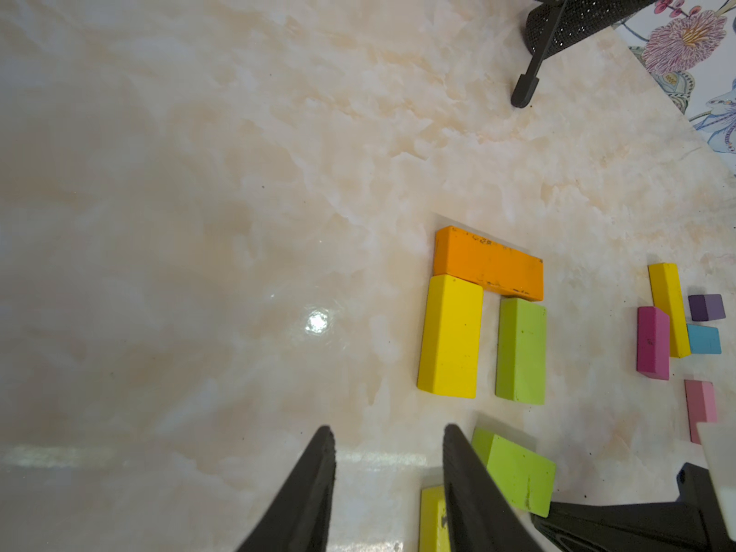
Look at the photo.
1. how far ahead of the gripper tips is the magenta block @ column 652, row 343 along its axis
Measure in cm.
16.6
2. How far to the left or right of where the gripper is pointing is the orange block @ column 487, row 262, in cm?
right 6.0
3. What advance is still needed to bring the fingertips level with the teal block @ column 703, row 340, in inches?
8.4
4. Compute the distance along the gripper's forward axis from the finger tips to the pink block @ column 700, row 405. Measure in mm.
167
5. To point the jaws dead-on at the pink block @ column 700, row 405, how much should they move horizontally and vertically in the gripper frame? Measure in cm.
right 32.6, down 17.8
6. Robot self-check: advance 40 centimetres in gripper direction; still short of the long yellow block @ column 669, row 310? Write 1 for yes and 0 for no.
0
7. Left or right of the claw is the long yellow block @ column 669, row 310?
right
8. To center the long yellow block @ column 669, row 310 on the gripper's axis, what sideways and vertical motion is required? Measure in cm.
right 28.5, down 8.9
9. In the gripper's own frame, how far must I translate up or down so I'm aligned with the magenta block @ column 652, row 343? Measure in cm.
down 9.9
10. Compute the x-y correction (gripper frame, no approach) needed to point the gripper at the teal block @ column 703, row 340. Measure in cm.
right 35.1, down 13.4
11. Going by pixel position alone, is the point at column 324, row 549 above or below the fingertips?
below
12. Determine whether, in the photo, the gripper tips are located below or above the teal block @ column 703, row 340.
below
